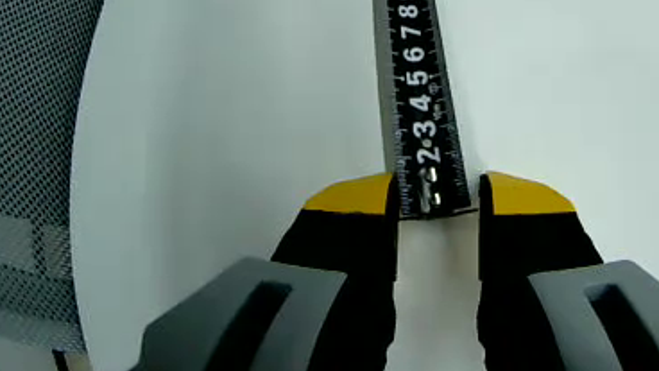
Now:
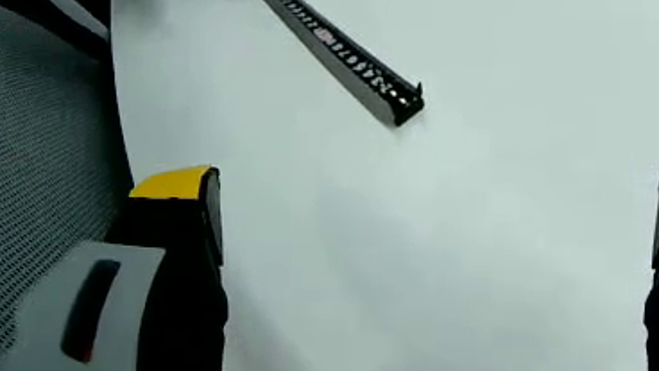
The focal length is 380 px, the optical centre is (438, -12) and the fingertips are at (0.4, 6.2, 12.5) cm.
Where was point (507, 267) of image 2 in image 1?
out of view
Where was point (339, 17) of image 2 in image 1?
out of view
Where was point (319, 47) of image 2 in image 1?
out of view
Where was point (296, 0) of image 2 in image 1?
out of view
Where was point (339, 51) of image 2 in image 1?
[404, 2]
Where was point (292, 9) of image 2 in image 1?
out of view
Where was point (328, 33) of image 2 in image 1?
out of view
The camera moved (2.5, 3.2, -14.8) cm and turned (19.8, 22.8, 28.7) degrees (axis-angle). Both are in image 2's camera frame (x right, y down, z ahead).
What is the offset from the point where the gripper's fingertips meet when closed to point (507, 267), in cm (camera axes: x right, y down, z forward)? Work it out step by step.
Match in image 1: out of view, so can't triangulate
Depth: about 15.2 cm
Right of the camera: about 3.5 cm
Down from the camera: about 14.1 cm
From the fingertips = (right, down, depth) - fingertips = (3.5, 14.1, 15.2) - (0.4, 6.2, 12.5) = (3.1, 7.9, 2.7) cm
Between the fingers? no
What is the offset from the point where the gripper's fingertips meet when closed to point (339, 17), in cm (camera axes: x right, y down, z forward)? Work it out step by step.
Match in image 1: out of view, so can't triangulate
Depth: about 32.3 cm
Right of the camera: about -8.6 cm
Down from the camera: about 2.5 cm
From the fingertips = (right, down, depth) - fingertips = (-8.6, 2.5, 32.3) - (0.4, 6.2, 12.5) = (-9.0, -3.7, 19.8) cm
Between the fingers? no
